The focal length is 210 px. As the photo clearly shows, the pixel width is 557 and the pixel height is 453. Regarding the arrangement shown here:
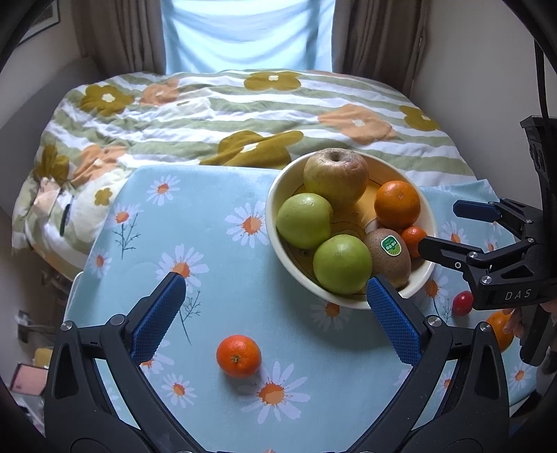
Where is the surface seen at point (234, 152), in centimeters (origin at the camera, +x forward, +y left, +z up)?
(58.4, 12.0, 17.2)

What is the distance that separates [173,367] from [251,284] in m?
0.121

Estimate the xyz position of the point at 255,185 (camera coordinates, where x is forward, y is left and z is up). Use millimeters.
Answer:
(278, 29, 36)

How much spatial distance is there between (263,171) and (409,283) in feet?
0.755

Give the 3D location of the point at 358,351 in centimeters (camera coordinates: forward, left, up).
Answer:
(16.3, -7.7, -13.2)

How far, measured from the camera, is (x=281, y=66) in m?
1.185

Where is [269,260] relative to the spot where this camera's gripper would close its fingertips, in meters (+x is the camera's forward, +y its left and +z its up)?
(0.089, 0.008, -0.014)

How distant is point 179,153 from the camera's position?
23.68 inches

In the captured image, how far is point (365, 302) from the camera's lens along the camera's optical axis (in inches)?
6.28

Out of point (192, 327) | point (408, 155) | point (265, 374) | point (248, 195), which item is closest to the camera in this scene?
point (265, 374)

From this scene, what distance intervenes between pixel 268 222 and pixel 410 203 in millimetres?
154

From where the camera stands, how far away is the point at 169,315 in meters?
0.085

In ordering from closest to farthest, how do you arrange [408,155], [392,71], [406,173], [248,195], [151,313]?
[151,313] → [248,195] → [406,173] → [408,155] → [392,71]

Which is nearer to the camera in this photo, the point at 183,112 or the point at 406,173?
the point at 406,173

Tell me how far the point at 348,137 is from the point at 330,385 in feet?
2.074

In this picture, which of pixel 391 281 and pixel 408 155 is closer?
pixel 391 281

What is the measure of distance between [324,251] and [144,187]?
10.53 inches

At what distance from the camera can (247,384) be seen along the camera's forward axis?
146mm

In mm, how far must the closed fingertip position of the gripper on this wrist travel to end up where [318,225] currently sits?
70

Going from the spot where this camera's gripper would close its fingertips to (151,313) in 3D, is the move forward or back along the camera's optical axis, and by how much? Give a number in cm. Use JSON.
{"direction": "back", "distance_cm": 6.0}

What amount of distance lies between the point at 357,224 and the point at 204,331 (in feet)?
0.660

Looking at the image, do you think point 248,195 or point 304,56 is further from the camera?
point 304,56

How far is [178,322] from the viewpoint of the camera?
176 mm

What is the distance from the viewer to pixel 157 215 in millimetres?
249

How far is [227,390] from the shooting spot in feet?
0.462

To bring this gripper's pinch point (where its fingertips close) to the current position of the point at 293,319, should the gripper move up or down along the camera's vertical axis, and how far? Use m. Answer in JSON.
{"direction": "down", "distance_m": 0.066}

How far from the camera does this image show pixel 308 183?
22.0 cm
